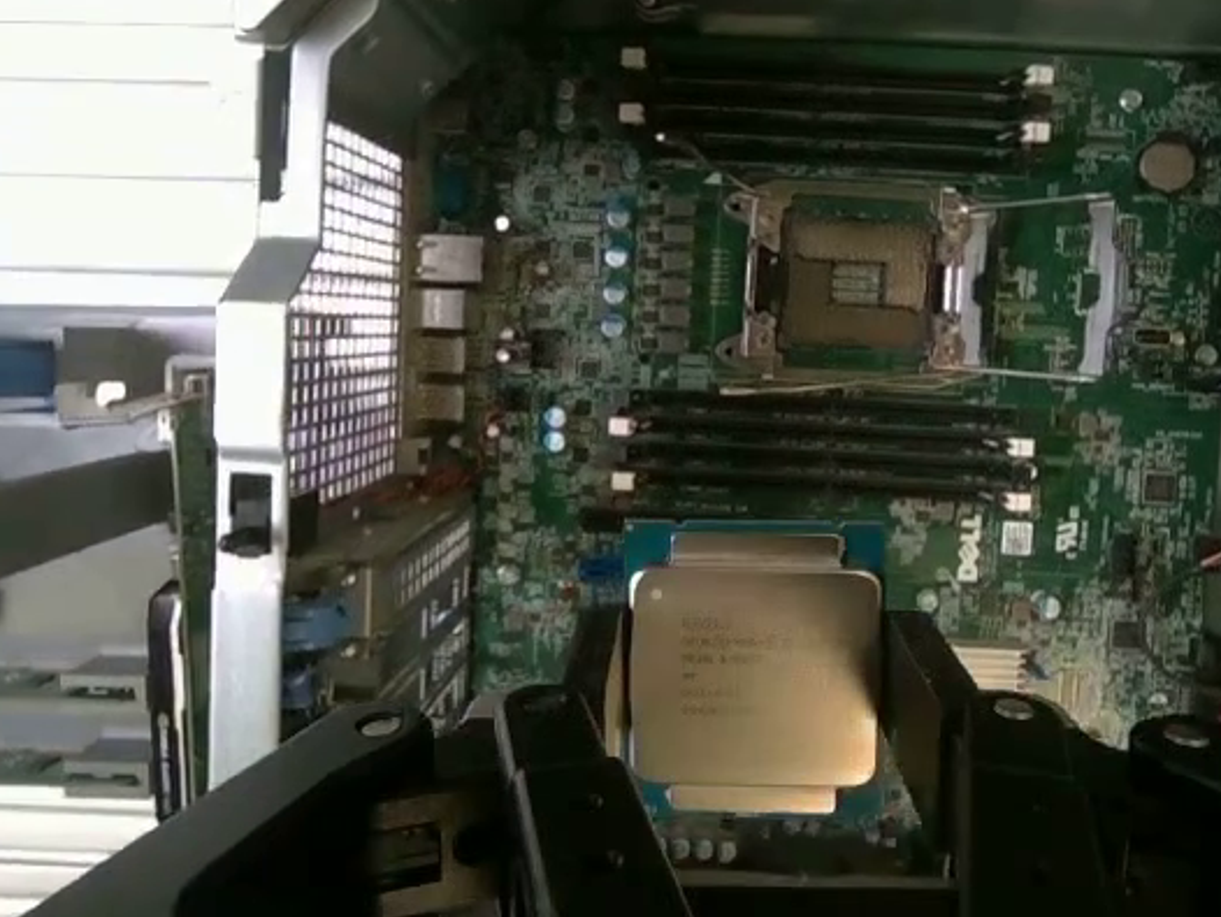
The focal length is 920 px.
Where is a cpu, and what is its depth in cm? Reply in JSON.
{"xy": [755, 681], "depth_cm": 14.4}
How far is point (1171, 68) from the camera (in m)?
0.35
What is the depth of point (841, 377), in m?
0.35
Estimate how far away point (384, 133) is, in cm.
29.0
